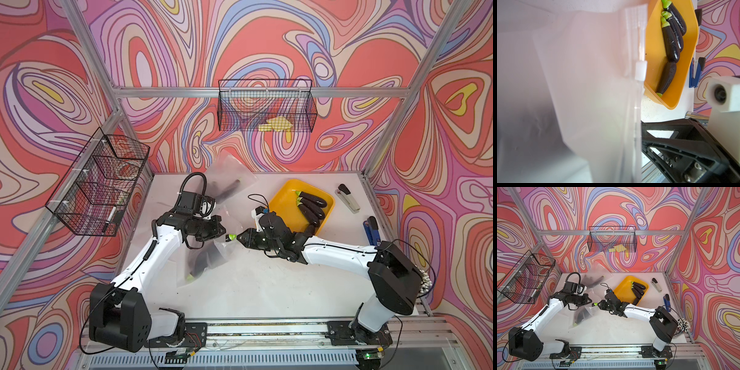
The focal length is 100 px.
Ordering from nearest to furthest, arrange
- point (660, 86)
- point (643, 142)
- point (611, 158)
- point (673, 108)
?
point (611, 158) → point (643, 142) → point (673, 108) → point (660, 86)

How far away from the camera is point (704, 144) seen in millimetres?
119

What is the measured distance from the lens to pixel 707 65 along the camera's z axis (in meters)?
0.609

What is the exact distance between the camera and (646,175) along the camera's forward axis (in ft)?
1.280

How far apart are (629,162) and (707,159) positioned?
0.090 metres

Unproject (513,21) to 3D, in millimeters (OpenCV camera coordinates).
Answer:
(-157, -98, 146)

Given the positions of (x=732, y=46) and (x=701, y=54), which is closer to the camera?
(x=732, y=46)

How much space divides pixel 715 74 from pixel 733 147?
2.157 feet

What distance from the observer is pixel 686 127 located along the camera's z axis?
152 millimetres

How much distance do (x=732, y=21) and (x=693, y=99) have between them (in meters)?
0.413

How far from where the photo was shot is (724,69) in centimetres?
55.8

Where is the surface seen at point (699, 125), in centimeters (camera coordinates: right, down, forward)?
(11.9, 4.7, 15.3)

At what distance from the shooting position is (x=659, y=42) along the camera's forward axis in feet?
1.227

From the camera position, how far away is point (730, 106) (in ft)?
0.331

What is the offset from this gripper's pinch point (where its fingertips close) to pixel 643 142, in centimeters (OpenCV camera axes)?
(3.4, 1.1, 3.5)

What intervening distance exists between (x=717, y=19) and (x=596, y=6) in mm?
713

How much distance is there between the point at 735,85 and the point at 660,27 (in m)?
0.355

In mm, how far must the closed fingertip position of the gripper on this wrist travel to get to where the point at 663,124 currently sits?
91

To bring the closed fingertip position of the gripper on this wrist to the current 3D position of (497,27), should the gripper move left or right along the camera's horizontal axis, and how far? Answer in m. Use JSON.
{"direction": "left", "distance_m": 0.168}

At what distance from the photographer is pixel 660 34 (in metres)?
0.374

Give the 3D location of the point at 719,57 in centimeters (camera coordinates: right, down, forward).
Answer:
(55.2, -17.3, 56.7)

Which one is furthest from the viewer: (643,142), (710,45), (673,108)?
(710,45)

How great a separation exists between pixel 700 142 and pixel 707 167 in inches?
0.93

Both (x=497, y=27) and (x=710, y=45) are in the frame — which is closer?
(x=497, y=27)

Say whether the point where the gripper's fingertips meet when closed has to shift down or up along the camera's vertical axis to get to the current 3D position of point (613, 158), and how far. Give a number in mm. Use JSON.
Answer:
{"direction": "down", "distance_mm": 78}

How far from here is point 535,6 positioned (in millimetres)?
160

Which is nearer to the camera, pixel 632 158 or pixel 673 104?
pixel 632 158
